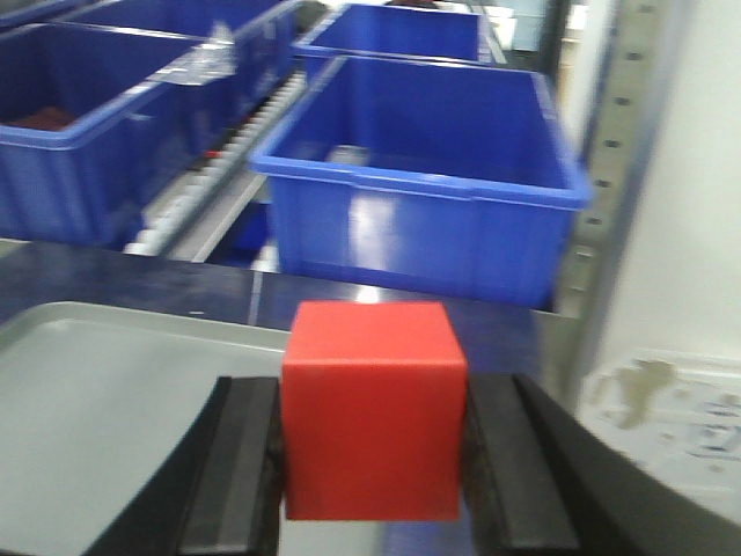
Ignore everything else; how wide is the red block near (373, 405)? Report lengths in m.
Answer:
about 0.034 metres
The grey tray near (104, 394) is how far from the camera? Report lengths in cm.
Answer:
about 47.9 centimetres
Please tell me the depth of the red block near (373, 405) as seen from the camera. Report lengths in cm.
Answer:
about 11.2 centimetres
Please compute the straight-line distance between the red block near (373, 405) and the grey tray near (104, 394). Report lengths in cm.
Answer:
about 43.6 centimetres
